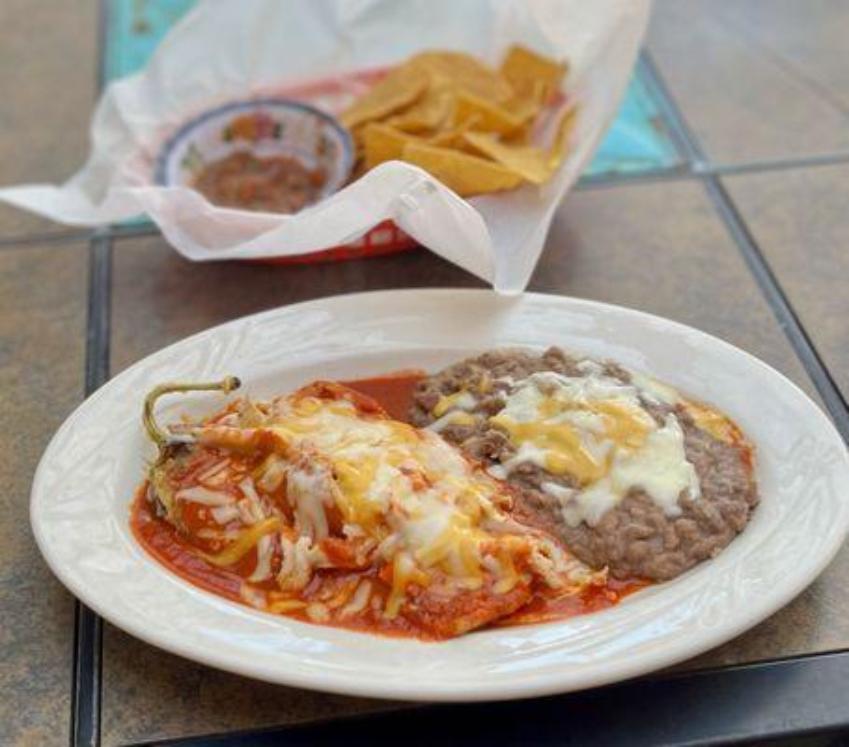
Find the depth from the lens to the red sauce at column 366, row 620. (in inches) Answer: 28.6 in.
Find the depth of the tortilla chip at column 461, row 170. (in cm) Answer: 94.6 cm.
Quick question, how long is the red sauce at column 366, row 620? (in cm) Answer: 19.3 cm.
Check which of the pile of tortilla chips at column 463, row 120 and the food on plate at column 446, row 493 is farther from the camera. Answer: The pile of tortilla chips.
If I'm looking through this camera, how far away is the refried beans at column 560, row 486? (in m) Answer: 0.766 m.
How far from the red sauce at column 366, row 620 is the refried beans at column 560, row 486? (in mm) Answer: 94 mm.
